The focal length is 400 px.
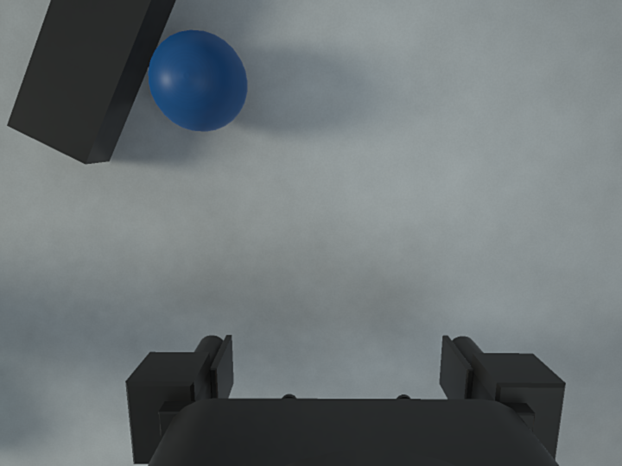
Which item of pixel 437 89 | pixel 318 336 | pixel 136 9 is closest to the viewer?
pixel 136 9

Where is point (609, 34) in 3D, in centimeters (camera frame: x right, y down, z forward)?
(13.9, -9.3, 18.5)

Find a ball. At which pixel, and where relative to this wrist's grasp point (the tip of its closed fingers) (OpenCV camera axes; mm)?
[198, 80], offset (-53, -110, -19)

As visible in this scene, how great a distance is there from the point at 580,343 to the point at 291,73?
0.702 ft

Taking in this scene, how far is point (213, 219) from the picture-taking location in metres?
0.200

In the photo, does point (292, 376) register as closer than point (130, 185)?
No

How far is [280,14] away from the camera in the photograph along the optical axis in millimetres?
179

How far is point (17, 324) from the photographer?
21.1 cm

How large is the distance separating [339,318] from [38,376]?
0.169 meters

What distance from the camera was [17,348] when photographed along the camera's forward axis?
0.214 meters

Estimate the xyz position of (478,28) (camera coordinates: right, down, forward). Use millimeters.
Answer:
(77, -95, 183)

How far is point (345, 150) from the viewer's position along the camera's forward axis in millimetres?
194

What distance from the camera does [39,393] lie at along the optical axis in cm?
22.1

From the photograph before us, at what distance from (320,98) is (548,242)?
0.140m

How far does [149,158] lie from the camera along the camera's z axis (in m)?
0.192

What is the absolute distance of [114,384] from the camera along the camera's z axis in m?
0.220

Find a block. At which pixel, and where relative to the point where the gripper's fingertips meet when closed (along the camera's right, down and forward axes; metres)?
[87,73], offset (-0.102, -0.119, -0.004)

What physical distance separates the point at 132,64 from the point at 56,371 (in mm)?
169

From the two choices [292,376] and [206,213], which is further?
[292,376]
